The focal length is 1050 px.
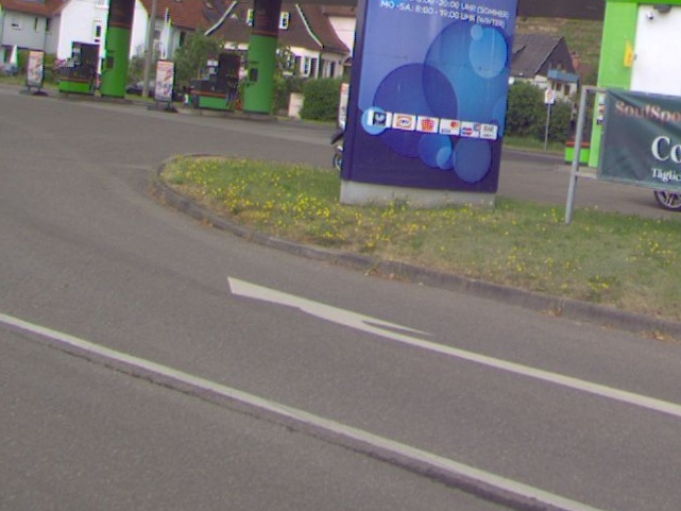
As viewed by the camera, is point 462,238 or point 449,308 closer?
point 449,308

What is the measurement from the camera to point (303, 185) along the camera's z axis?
561 inches

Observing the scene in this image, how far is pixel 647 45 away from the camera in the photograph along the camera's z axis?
21722 mm

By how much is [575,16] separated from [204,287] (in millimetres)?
25975

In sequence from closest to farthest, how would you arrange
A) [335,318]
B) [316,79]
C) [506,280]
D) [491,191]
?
[335,318]
[506,280]
[491,191]
[316,79]

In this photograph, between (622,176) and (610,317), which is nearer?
(610,317)

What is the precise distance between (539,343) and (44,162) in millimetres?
10948

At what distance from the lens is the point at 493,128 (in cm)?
1319

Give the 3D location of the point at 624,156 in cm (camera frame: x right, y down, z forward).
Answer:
(315, -104, 1133)

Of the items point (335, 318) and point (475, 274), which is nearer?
point (335, 318)

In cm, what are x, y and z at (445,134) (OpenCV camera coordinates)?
(132, -143, 1290)

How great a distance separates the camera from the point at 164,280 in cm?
909

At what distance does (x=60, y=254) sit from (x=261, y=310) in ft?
8.51

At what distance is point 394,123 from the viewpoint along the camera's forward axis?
41.7ft

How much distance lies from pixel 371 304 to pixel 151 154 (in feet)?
36.8

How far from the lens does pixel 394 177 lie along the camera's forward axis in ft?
41.9

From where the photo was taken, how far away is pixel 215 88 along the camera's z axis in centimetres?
3403

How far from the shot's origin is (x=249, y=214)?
12338 millimetres

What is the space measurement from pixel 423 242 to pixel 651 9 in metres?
13.2

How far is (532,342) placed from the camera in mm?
7840

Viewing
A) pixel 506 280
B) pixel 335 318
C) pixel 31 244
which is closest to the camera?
pixel 335 318

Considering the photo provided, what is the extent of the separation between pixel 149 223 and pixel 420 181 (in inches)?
125

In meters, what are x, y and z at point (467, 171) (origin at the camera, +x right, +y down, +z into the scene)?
(1.62, -1.01, 13.09)
